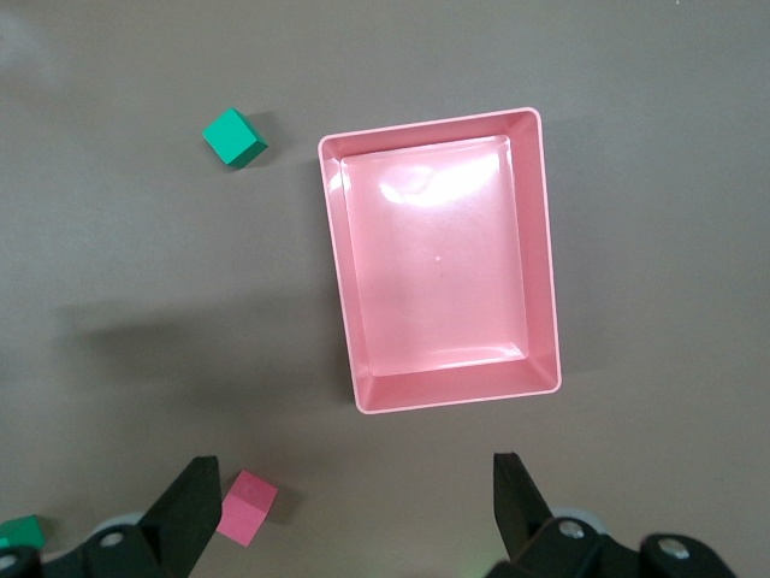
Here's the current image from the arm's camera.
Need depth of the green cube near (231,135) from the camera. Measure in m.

0.553 meters

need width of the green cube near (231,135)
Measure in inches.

2.1 inches

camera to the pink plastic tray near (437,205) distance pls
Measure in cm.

60.7 centimeters

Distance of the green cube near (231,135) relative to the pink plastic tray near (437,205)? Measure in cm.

26.7 centimeters

